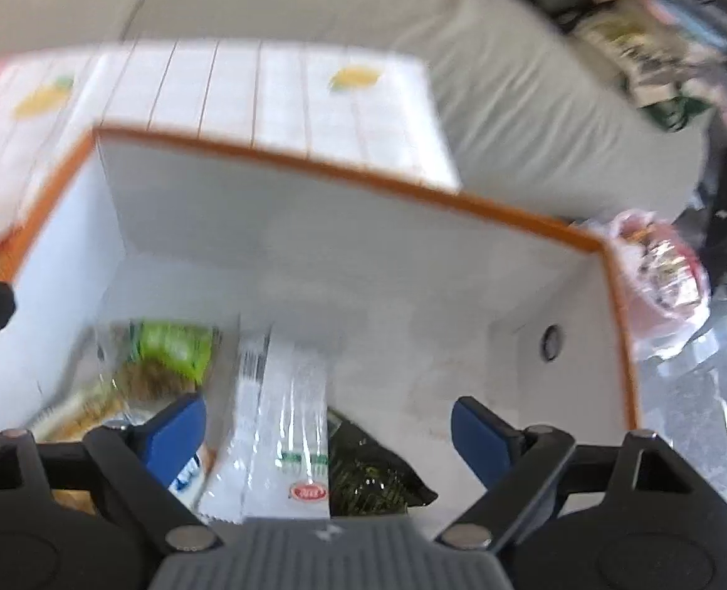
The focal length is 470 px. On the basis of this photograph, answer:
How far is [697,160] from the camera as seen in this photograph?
2.353 ft

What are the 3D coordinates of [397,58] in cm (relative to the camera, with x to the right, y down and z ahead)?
(4.4, -28.4, 51.5)

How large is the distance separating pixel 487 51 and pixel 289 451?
59.9 cm

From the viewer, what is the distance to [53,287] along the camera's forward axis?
0.675 feet

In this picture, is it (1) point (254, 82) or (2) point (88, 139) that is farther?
(1) point (254, 82)

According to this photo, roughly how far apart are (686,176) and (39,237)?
0.982 metres

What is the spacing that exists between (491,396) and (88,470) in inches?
10.72

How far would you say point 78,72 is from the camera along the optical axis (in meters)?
0.399

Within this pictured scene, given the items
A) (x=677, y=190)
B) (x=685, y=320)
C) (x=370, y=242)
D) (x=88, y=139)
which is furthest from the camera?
(x=677, y=190)

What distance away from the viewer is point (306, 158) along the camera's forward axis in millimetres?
219

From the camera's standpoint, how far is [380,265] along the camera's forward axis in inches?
11.14

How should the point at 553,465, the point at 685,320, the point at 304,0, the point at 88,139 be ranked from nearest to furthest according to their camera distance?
1. the point at 553,465
2. the point at 88,139
3. the point at 304,0
4. the point at 685,320

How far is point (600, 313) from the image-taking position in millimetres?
237

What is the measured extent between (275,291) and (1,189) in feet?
0.861

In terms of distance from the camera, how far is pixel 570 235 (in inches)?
9.48

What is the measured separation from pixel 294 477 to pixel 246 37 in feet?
1.598

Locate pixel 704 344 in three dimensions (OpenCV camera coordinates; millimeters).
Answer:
(902, 129, 997)

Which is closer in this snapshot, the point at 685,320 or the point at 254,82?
the point at 254,82

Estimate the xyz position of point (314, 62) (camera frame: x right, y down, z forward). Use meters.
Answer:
(-0.051, -0.258, 0.475)

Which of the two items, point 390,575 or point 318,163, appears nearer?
point 390,575

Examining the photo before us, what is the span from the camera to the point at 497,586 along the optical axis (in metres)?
0.046

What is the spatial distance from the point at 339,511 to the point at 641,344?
2.190 feet

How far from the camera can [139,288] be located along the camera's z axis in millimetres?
287
